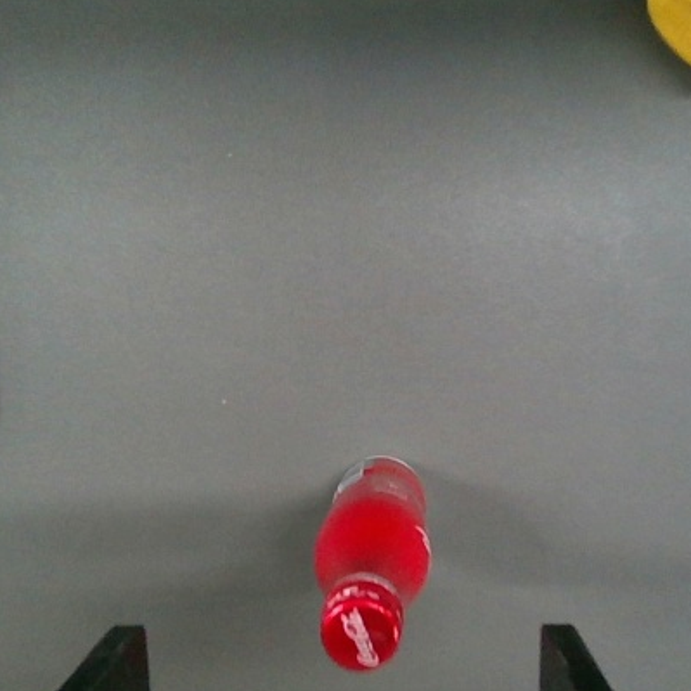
- Is the gripper lined up with the coke bottle at pixel (371, 565) to within 0.038 m?
- yes
- Estimate how much forward motion is left before the fingertips draw even with the coke bottle at pixel (371, 565). Report lengths in m.
- about 0.096 m
